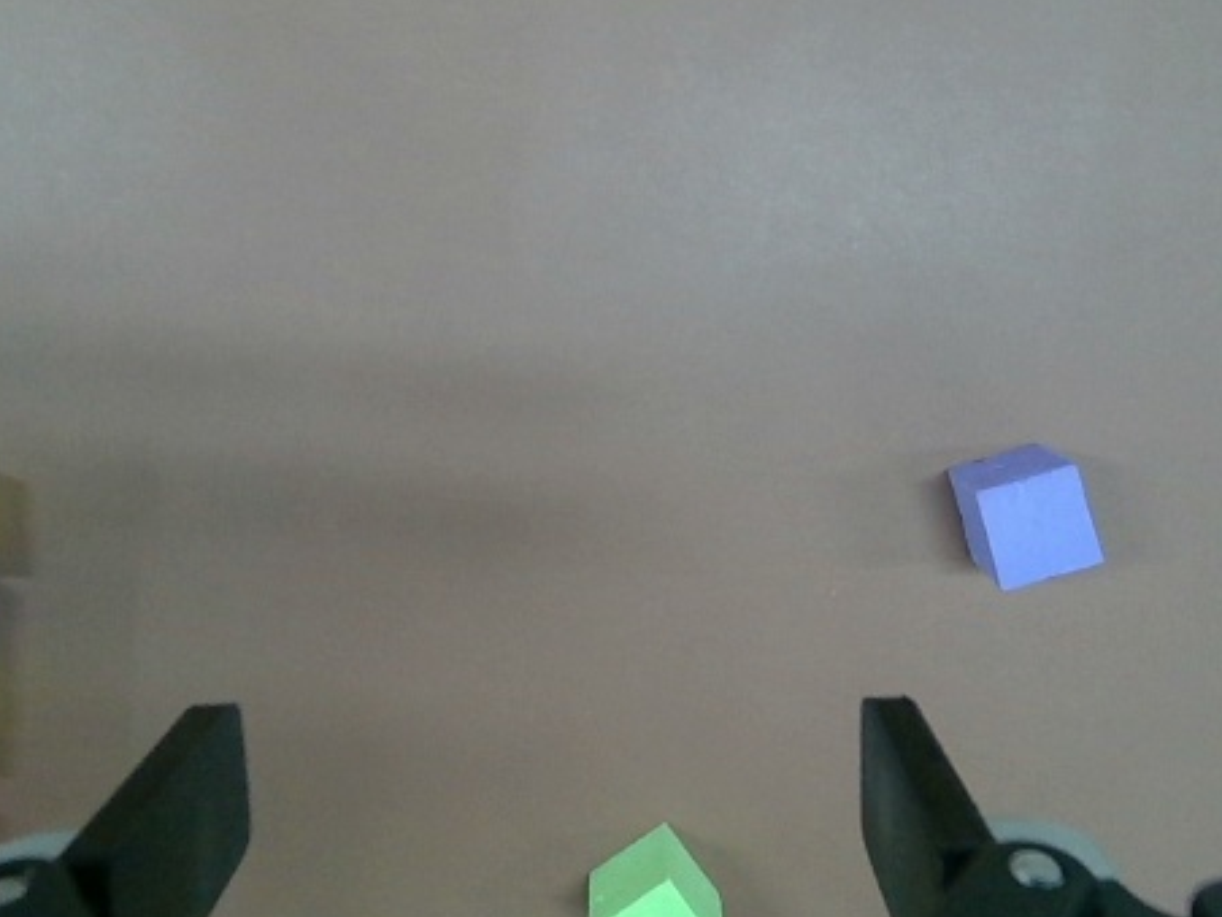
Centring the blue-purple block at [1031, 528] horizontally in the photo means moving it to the left.
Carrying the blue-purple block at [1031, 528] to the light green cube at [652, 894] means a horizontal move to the left in the frame.
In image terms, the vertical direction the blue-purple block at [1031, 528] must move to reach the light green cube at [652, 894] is down.
